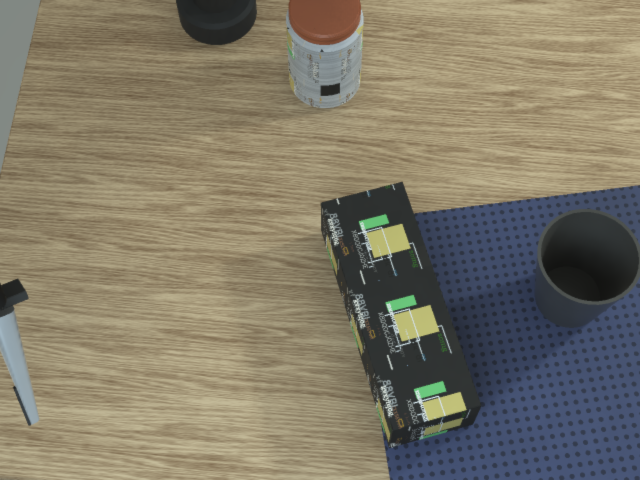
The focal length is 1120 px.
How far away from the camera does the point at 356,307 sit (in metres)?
0.947

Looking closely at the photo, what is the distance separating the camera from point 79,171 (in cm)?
107.4

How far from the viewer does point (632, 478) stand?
0.947 metres

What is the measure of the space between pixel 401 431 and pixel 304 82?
0.350 meters

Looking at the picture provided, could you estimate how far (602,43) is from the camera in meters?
1.130

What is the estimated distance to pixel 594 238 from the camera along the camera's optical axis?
97.7 cm

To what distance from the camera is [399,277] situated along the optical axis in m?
0.958

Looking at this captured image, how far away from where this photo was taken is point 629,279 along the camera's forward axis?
93.9 cm

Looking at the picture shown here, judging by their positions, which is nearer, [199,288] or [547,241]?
[547,241]

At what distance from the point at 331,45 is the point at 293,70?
0.229ft

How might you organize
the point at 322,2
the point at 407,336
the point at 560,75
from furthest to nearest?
the point at 560,75 → the point at 322,2 → the point at 407,336

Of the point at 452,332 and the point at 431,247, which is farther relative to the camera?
the point at 431,247

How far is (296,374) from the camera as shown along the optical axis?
0.989 meters

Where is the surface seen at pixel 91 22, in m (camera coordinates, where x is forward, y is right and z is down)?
(1.145, -0.234, -0.223)

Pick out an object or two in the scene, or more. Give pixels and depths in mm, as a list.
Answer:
- cup [584, 266]: 1015 mm
- jar [324, 50]: 1005 mm

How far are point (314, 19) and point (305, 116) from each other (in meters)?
0.126

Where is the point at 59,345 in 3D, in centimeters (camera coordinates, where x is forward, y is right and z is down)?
(100.1, -23.4, 9.5)

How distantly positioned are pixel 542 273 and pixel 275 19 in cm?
40.7
